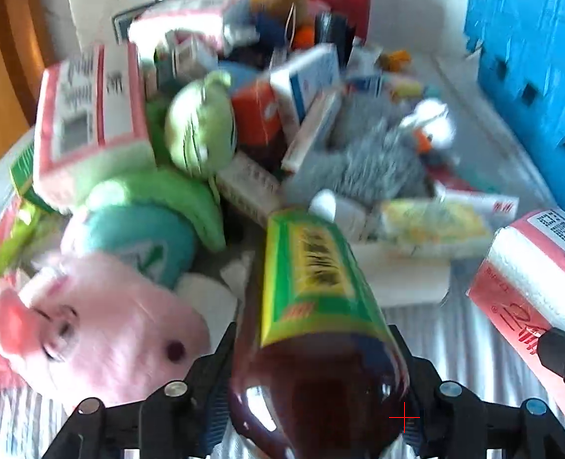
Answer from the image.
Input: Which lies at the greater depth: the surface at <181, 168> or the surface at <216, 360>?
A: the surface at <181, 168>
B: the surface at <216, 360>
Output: A
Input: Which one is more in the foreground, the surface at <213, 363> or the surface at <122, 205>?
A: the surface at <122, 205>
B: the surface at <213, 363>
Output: B
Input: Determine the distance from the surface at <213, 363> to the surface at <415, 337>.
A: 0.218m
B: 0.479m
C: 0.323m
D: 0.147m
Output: D
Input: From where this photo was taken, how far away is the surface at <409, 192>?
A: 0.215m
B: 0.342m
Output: A
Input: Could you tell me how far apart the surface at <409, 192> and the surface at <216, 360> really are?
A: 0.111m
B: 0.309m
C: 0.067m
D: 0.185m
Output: D
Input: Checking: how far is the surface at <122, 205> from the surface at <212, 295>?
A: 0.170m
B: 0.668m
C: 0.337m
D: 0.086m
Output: D
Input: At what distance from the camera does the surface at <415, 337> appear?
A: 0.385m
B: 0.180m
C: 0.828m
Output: B
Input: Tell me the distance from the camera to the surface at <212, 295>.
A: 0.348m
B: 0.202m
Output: B
